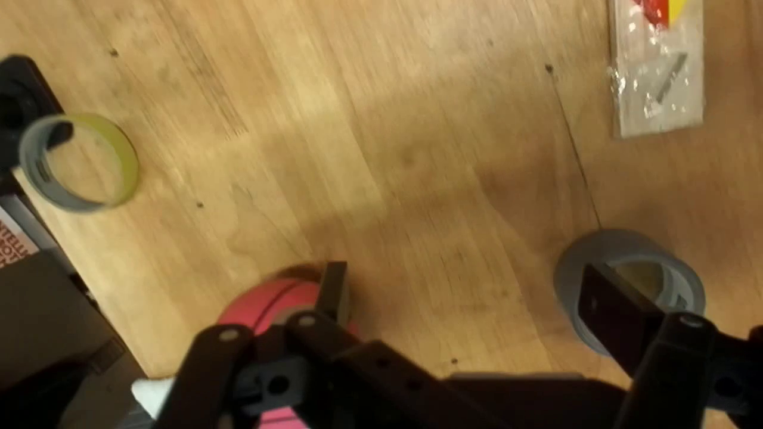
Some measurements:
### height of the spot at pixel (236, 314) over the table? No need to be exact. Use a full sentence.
Relative to the table, the height of the spot at pixel (236, 314) is 8 centimeters.

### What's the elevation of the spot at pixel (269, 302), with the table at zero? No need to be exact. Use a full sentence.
The spot at pixel (269, 302) is 8 centimeters above the table.

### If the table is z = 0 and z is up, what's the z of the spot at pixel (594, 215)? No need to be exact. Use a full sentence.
The spot at pixel (594, 215) is 0 centimeters above the table.

